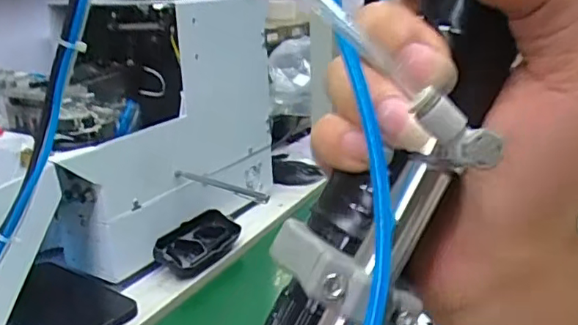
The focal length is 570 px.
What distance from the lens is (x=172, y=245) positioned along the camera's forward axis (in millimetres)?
607

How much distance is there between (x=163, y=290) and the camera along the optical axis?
0.574m

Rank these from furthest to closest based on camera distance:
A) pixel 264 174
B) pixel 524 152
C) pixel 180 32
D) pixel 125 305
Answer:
pixel 264 174 > pixel 180 32 > pixel 125 305 > pixel 524 152

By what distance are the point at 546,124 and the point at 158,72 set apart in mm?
543

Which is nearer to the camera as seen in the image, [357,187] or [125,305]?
[357,187]

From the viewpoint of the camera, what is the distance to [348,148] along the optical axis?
16.3cm

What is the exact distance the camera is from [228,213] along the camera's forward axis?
681 mm

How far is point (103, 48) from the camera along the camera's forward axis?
64.5 centimetres

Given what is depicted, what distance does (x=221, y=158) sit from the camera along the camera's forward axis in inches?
28.25

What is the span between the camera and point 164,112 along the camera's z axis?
2.169 feet

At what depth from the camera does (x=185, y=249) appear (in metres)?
0.610

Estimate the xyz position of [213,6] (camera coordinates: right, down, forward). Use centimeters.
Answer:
(-7.6, -15.8, 57.7)

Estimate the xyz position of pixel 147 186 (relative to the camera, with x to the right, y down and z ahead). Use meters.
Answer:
(-0.143, 0.024, 0.579)

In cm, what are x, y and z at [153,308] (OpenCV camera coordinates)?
(-12.8, 13.8, 53.7)

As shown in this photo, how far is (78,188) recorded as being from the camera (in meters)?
0.543

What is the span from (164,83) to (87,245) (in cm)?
19.8

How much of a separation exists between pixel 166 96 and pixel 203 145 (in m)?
0.084

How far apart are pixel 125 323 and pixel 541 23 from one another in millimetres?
468

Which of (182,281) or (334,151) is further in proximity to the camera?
(182,281)

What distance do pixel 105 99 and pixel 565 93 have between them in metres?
0.595

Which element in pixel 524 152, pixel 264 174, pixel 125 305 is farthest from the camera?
pixel 264 174

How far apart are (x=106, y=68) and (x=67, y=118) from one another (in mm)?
166

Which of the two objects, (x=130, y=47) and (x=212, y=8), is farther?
(x=130, y=47)
